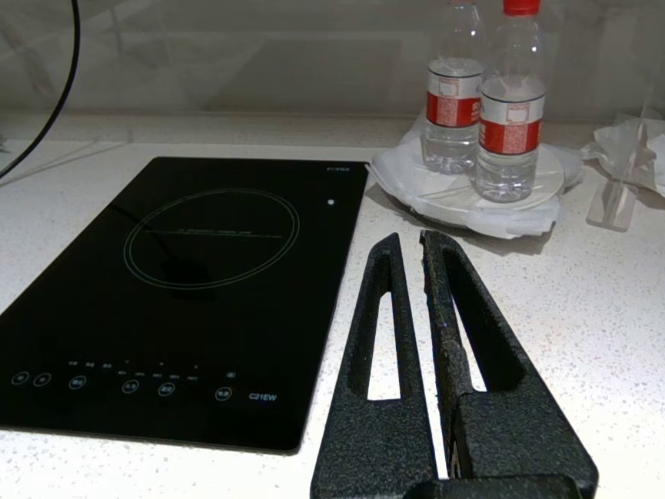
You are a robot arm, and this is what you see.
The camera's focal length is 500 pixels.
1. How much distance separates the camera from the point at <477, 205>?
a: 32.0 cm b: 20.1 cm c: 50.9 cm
c: 50.9 cm
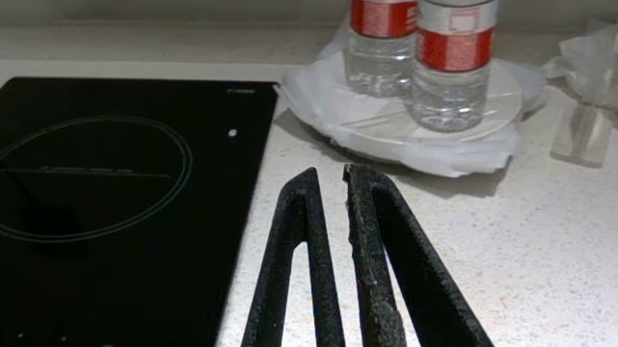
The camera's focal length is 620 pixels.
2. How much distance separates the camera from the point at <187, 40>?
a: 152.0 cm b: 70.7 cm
b: 70.7 cm
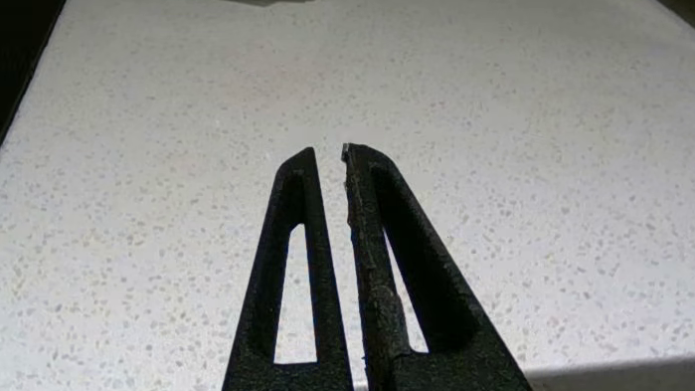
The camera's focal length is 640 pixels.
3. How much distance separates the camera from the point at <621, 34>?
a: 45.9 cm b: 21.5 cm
a: 45.9 cm
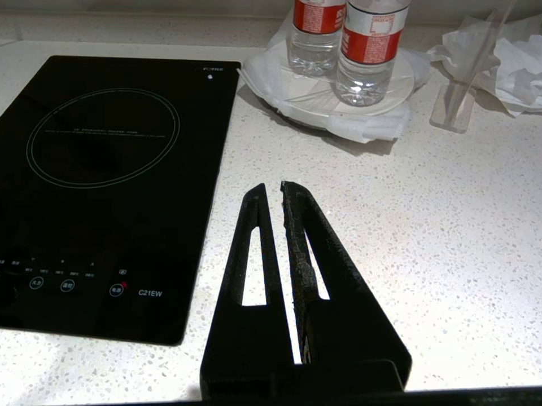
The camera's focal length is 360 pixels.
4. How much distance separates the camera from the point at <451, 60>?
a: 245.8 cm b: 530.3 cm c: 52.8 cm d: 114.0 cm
c: 52.8 cm
